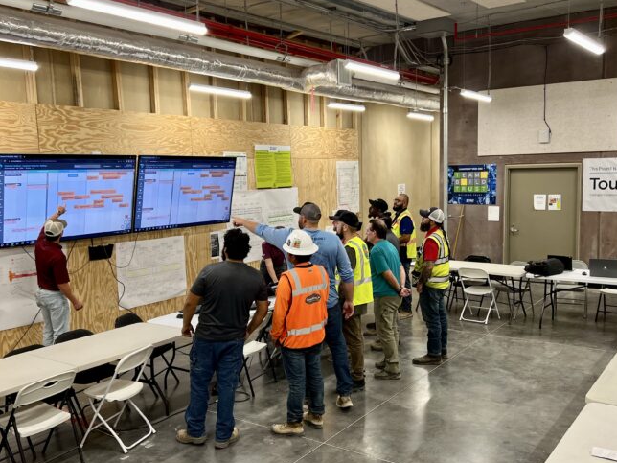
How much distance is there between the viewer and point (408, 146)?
12.5 m

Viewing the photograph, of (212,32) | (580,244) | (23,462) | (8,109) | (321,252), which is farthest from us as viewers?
(580,244)

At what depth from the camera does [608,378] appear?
350 centimetres

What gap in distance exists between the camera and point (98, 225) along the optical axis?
6.61 m

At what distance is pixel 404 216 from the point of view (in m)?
7.99

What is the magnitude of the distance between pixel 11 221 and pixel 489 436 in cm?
494

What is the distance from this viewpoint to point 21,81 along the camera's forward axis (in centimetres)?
620

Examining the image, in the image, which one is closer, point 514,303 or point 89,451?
point 89,451

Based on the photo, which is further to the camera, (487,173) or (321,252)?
(487,173)

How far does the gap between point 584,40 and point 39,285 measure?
6513 mm

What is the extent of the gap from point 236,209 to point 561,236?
19.1ft

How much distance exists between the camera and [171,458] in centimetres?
420

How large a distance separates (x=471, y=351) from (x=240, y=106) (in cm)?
487

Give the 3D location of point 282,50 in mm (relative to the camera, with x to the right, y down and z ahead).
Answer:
(-364, -2509, 7901)

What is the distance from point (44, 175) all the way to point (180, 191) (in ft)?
6.09

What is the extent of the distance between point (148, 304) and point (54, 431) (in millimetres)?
2817

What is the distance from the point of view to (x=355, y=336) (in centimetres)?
532

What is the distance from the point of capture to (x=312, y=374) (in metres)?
4.51

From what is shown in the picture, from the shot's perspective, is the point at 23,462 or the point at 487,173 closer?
the point at 23,462

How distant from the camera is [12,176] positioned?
5.71m

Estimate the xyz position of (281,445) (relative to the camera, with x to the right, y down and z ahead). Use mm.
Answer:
(-210, 1649, 4367)

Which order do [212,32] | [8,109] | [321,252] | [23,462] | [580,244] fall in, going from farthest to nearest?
[580,244], [212,32], [8,109], [321,252], [23,462]

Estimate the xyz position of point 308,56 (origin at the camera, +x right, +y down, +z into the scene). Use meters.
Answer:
(-0.01, -2.53, 8.21)
